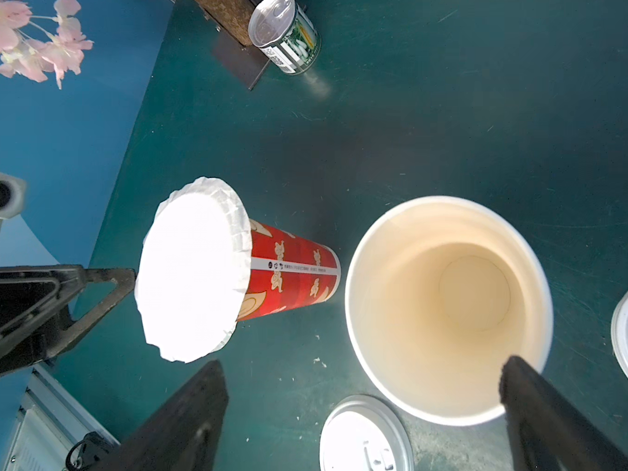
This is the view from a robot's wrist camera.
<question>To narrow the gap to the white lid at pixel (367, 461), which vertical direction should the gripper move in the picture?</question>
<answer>down</answer>
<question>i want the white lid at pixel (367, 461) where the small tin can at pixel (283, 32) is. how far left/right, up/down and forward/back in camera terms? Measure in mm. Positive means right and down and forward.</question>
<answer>-99, -411, +104</answer>
